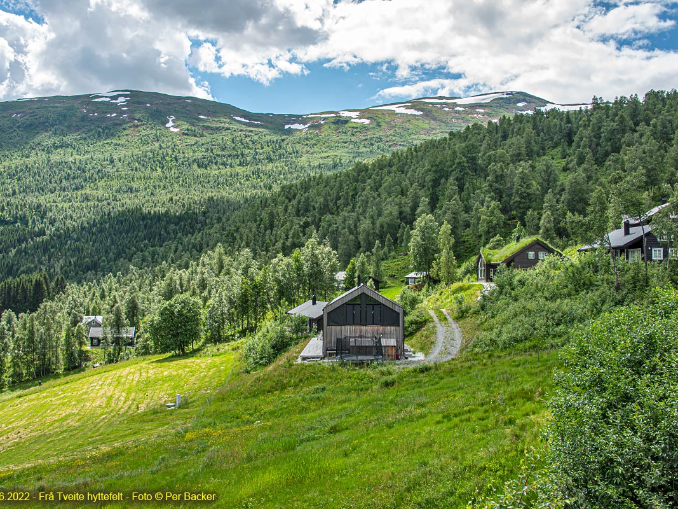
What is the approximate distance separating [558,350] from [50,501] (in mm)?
29681

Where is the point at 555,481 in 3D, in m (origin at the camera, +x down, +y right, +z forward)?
(5.14, 4.90, 9.51)

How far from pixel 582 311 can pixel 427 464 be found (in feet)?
87.0

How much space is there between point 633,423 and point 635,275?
114ft

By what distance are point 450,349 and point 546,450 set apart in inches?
1288

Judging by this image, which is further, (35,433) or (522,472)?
(35,433)

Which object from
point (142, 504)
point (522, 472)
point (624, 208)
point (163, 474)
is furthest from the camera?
point (624, 208)

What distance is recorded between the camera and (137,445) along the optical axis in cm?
2874

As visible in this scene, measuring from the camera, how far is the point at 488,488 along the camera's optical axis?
1247cm

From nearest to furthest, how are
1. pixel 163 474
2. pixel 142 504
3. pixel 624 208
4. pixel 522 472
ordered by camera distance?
pixel 522 472, pixel 142 504, pixel 163 474, pixel 624 208

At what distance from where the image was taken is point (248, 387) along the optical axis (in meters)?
41.5

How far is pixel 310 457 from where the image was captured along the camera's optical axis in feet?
61.9

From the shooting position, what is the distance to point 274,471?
17803 mm

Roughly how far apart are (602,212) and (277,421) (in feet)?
121

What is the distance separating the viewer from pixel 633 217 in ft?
142

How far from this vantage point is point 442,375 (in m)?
31.8

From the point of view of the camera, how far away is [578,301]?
38.7 m

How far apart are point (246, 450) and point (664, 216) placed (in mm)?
39957

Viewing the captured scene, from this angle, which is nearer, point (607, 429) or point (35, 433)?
point (607, 429)

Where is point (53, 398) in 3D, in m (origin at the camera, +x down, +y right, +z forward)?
(18.62, -36.80, 55.60)

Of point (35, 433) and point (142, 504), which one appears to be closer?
point (142, 504)

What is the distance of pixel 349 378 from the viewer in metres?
37.7

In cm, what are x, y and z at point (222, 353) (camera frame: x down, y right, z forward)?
(1779, -2084, 7668)
